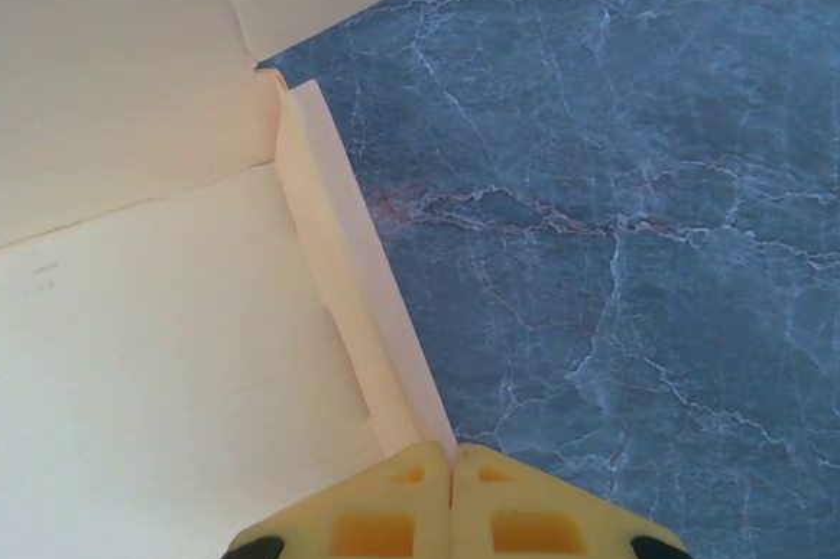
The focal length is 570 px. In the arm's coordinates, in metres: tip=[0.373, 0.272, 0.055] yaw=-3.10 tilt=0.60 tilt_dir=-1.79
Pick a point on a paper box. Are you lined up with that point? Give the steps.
Paper box: at (203, 347)
Spot straight below the gripper: (426, 432)
Gap right in the picture ≈ -0.049 m
Gap up in the picture ≈ 0.020 m
Picture right, in the arm's axes = (cos(yaw), sin(yaw)) = (cos(-3.10), sin(-3.10)) = (-0.999, -0.042)
Picture up, in the arm's axes = (-sin(yaw), cos(yaw)) = (0.042, -0.999)
Move = gap right × picture right + gap up × picture up = -0.049 × (-0.999, -0.042) + 0.020 × (0.042, -0.999) = (0.050, -0.018) m
New position = tip + move = (0.373, 0.272) + (0.050, -0.018) = (0.423, 0.254) m
Distance to move = √(0.050² + (-0.018)²) = 0.053 m
Lined up (within 0.02 m)? 0.053 ≥ 0.02, so no
